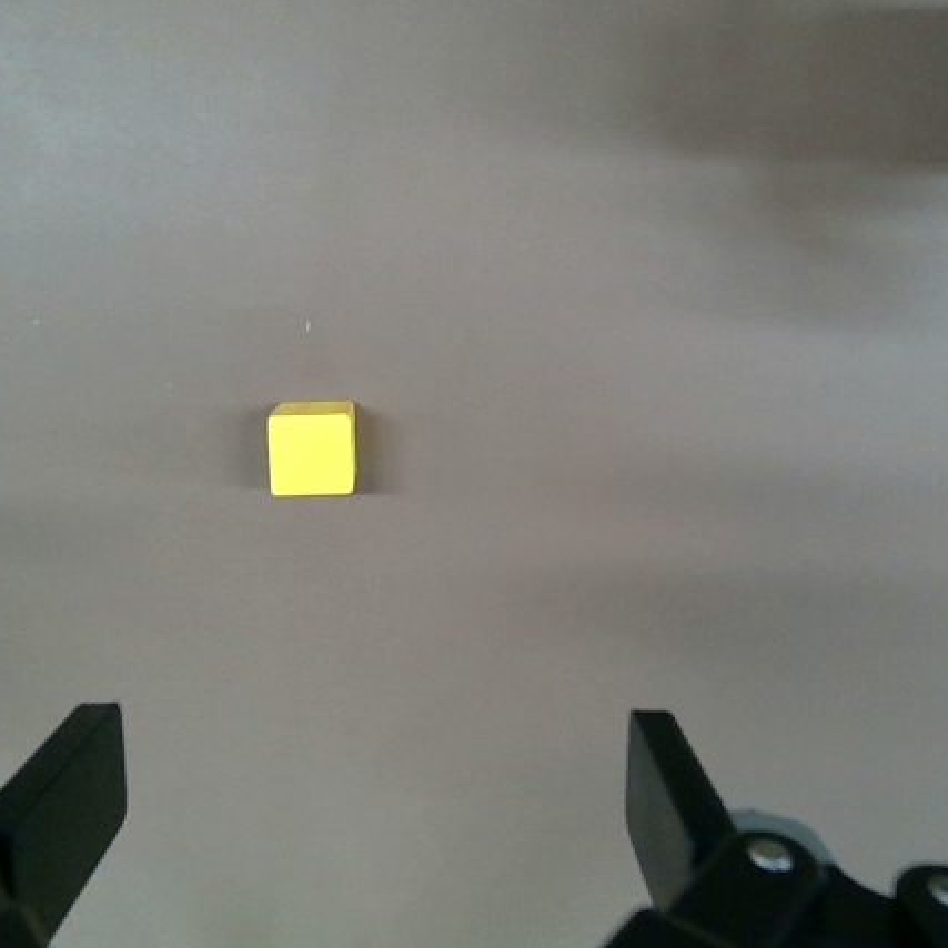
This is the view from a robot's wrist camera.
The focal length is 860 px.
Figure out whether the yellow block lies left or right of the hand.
left
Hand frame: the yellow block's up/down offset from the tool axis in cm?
up by 1 cm
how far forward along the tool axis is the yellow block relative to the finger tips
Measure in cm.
about 35 cm
